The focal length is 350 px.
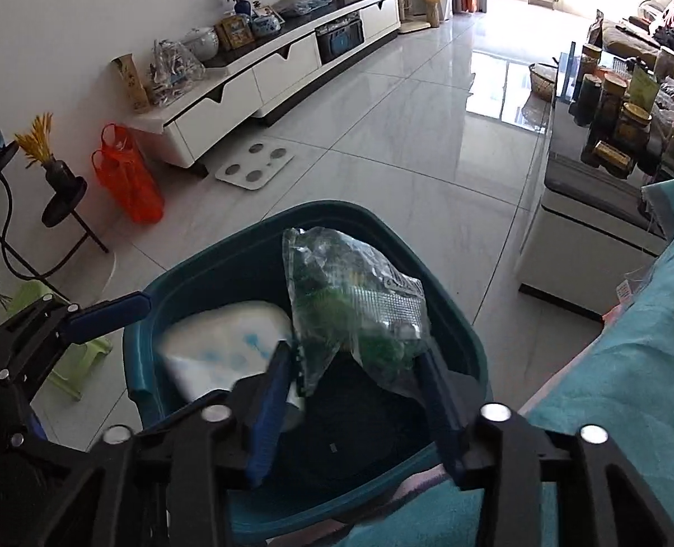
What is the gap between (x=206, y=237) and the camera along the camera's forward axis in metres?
1.183

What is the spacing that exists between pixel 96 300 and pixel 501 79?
232.9 cm

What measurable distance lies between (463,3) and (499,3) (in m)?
1.037

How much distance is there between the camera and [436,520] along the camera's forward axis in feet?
0.289

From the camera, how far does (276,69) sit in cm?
142.2

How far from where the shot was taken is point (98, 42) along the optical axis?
0.924 m

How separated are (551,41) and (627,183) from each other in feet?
8.336

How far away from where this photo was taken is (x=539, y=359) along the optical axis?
29.05 inches

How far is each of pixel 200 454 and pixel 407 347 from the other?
68 millimetres

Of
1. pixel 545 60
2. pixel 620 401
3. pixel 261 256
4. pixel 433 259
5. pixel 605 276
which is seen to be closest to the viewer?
pixel 620 401

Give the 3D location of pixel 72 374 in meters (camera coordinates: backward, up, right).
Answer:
(-0.873, -0.346, -0.901)

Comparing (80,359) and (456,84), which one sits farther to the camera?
(456,84)

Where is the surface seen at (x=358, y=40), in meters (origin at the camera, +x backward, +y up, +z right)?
(-1.783, 1.451, 0.118)

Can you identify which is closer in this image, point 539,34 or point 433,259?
point 433,259

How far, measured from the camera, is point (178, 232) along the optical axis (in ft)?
4.026

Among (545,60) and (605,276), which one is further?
(545,60)

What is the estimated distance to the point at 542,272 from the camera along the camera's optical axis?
73.4 cm

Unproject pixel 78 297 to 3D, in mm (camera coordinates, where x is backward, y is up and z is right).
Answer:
(-1144, -109, -1093)

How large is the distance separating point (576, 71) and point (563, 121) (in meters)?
0.394

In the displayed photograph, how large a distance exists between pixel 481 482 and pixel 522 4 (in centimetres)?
485.1

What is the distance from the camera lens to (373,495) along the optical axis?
136 millimetres

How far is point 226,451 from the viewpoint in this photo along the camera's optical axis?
69 millimetres

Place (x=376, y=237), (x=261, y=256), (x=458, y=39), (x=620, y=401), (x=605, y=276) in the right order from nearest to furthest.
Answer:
(x=620, y=401) → (x=376, y=237) → (x=261, y=256) → (x=605, y=276) → (x=458, y=39)
